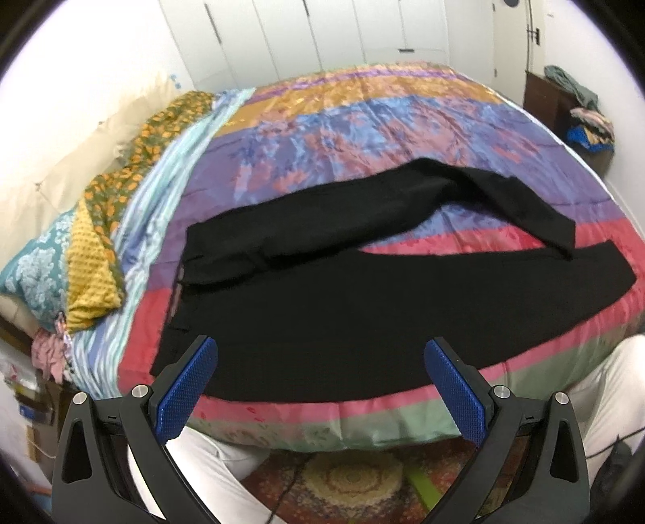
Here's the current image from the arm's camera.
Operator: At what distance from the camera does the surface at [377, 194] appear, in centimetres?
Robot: 44.8 centimetres.
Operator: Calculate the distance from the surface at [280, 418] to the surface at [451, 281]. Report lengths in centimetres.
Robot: 29.3 centimetres.
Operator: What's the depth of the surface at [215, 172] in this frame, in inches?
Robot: 25.8 inches.
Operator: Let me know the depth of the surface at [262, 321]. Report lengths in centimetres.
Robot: 34.6 centimetres.
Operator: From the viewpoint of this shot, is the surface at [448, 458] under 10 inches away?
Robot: No.
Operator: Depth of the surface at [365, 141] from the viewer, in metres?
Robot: 0.577 metres.
